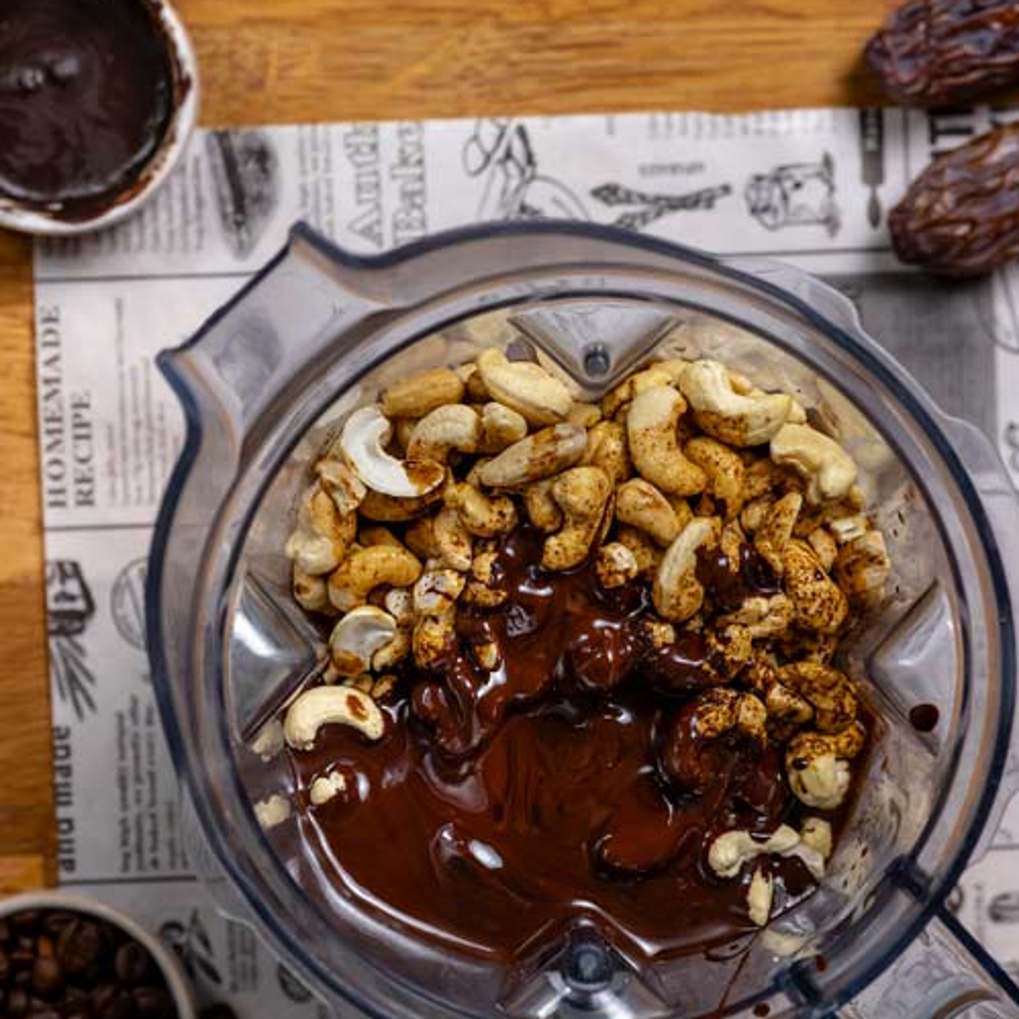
the pile of cashew nuts width estimate:
4.8 inches
